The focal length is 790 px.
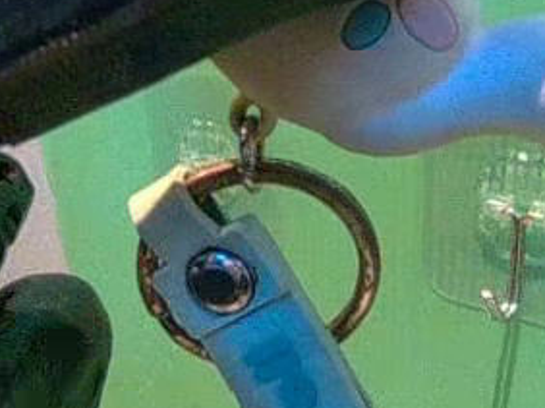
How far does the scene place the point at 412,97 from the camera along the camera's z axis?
0.076 metres

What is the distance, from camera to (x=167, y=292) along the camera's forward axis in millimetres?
85

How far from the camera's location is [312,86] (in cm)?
7.4

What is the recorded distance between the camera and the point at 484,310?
198mm

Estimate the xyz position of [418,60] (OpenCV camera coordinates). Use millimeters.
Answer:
(14, -13, 73)

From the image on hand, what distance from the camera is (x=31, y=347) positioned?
0.277 feet

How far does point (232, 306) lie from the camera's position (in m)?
0.089

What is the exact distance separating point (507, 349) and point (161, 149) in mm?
131

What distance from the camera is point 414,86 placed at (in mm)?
75

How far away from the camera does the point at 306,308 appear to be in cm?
9.3

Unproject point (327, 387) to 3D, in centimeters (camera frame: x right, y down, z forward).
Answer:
(0.6, 2.1, 8.9)

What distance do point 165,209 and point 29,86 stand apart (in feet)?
0.105

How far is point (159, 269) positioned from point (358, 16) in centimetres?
3.5

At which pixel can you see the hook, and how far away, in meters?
[516,256], 0.188 meters

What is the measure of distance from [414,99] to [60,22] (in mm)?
36
